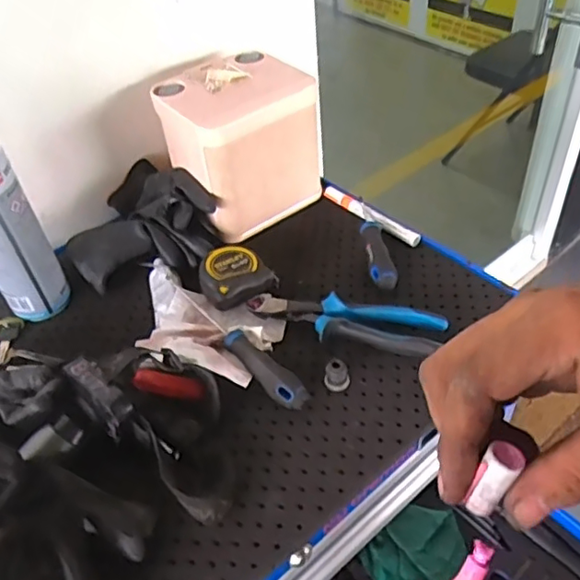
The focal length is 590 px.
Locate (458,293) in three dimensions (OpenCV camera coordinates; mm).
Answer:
(178, 3, 624)

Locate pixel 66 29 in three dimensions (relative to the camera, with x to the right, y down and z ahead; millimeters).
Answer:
(-382, -445, 1004)

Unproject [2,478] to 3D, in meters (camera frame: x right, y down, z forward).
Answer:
(-0.212, 0.139, 0.432)

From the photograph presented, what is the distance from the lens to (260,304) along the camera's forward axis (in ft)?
2.008

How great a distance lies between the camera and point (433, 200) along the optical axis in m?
2.020

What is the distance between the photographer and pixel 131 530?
1.442 feet

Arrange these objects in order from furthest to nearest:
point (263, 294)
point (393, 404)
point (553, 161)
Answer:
point (553, 161) > point (263, 294) > point (393, 404)

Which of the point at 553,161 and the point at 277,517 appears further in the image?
the point at 553,161

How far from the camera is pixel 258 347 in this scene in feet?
1.858

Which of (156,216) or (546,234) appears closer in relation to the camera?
(156,216)

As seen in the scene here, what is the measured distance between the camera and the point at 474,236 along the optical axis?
2.037 metres

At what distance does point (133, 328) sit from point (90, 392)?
145 mm

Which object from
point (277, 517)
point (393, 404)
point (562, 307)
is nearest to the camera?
point (562, 307)

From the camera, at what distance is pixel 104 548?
0.444m

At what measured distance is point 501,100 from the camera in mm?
2230

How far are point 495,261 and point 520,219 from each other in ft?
0.530

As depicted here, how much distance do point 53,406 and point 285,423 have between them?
7.80 inches

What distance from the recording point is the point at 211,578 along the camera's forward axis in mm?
435

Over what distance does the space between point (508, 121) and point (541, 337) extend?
93.12 inches

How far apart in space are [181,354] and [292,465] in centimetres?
14.2

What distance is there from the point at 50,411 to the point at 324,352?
251mm

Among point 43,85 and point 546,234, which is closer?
point 43,85

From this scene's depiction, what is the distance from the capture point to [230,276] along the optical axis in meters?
0.611
